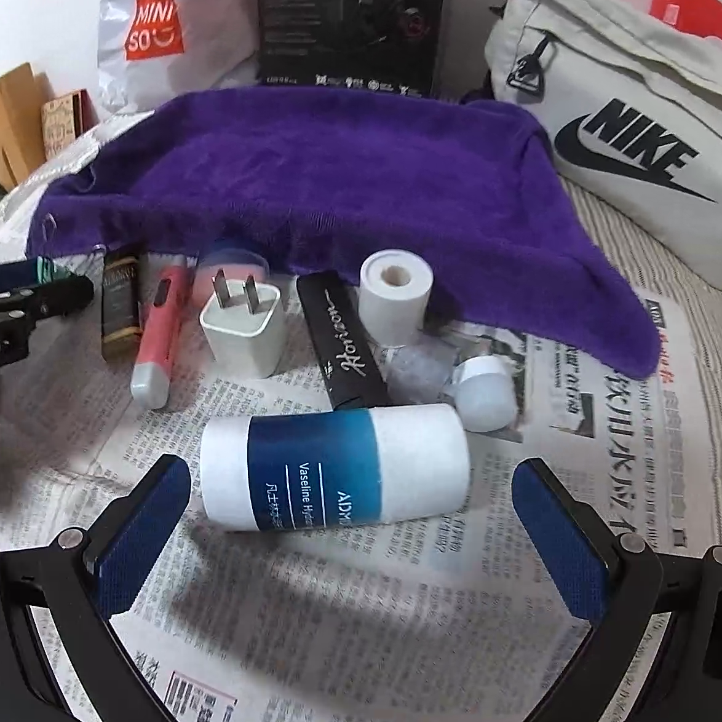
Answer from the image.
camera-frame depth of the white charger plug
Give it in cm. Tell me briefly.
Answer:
I'd say 13.4 cm.
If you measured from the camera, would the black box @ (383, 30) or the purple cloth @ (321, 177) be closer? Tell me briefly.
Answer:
The purple cloth sits closer.
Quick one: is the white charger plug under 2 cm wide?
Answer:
No.
